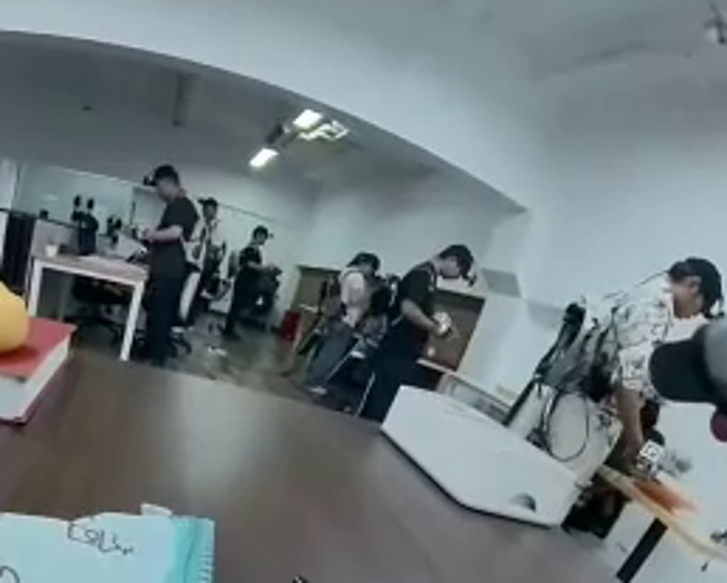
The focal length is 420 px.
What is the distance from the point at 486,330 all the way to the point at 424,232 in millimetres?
1263

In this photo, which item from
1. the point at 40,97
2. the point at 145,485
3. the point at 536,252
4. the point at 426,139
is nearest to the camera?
the point at 145,485

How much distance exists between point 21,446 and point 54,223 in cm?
314.2

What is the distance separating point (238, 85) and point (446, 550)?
3.080 metres

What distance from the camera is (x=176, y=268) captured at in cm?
319.6

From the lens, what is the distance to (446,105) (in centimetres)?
331.5

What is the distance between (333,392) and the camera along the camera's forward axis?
4.354 m

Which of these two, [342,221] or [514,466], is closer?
[514,466]

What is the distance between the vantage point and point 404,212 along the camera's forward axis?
16.257 ft

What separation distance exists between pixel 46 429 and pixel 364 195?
5.471 metres

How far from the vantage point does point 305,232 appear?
19.929 feet

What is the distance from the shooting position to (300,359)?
5059 millimetres

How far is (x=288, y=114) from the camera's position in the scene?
518.0 centimetres

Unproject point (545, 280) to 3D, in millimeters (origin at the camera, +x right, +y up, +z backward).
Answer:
(1354, 129, -3489)

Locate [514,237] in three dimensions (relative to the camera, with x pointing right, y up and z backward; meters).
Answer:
(1.210, 0.453, -3.807)

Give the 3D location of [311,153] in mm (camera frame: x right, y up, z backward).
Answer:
(-606, 1847, -6043)

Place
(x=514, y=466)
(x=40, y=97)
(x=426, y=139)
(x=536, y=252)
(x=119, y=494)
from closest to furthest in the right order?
(x=119, y=494), (x=514, y=466), (x=426, y=139), (x=536, y=252), (x=40, y=97)

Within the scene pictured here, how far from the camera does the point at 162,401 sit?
47.3 cm

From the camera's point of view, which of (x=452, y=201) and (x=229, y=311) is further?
(x=229, y=311)

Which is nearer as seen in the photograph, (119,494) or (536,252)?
(119,494)

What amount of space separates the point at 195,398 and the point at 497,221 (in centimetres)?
376.3

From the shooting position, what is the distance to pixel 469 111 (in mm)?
3395

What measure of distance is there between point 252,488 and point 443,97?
3.410 metres
